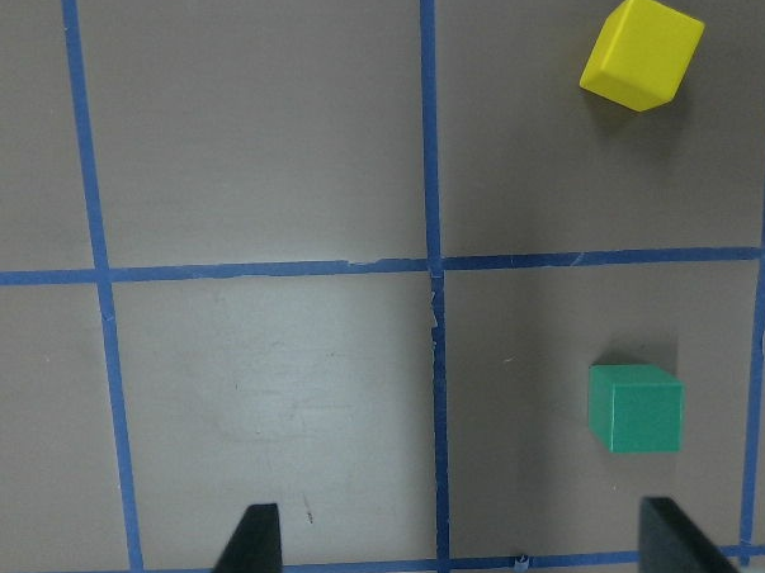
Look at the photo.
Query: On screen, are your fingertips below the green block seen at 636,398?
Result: yes
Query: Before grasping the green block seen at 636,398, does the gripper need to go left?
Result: no
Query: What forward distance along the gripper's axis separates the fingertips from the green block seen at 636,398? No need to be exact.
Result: 23 cm
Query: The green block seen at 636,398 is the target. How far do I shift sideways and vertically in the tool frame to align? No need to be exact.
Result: 14 cm to the right, 3 cm down
